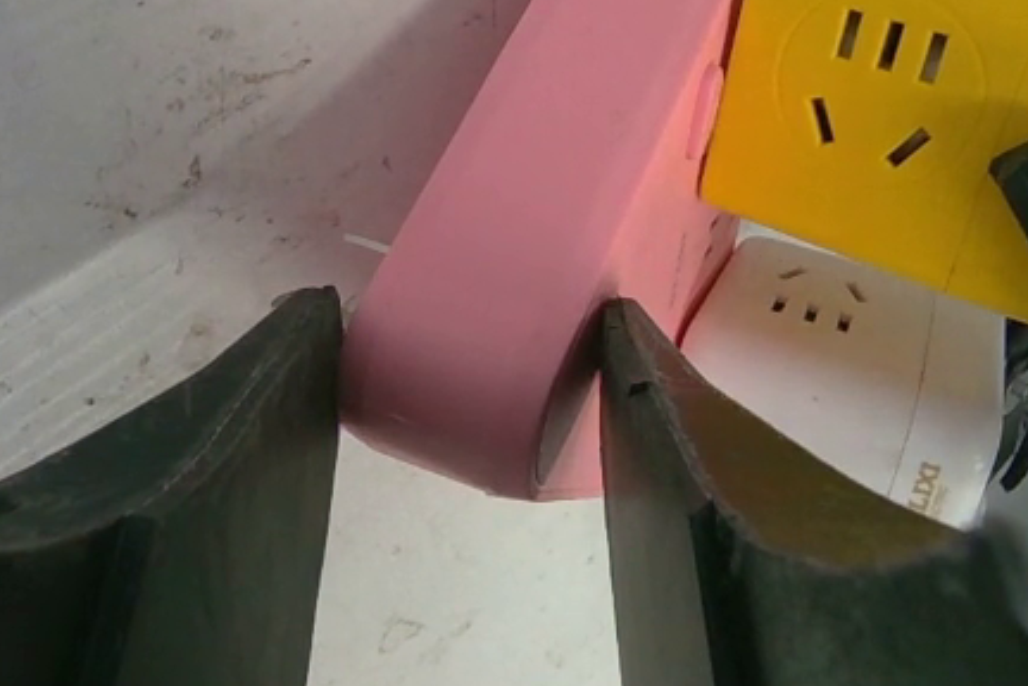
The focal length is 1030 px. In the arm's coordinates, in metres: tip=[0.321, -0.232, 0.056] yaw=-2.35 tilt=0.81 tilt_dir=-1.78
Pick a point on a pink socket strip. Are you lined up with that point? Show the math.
Pink socket strip: at (565, 220)
Spot straight below the gripper: (470, 315)
Offset right in the image: about 0.011 m
Offset up in the image: about 0.014 m
Image right, in the arm's axes = (cos(yaw), sin(yaw)) = (cos(-2.35), sin(-2.35)) = (-0.703, -0.711)
Image up, in the arm's axes = (-sin(yaw), cos(yaw)) = (0.711, -0.703)
Move = offset right * image right + offset up * image up = 0.011 * (-0.703, -0.711) + 0.014 * (0.711, -0.703) = (0.002, -0.018) m
New position = tip + move = (0.321, -0.232) + (0.002, -0.018) = (0.323, -0.250) m
Length of the move = sqrt(0.002^2 + (-0.018)^2) = 0.018 m
Lined up (within 0.02 m)? 0.018 < 0.02, so yes
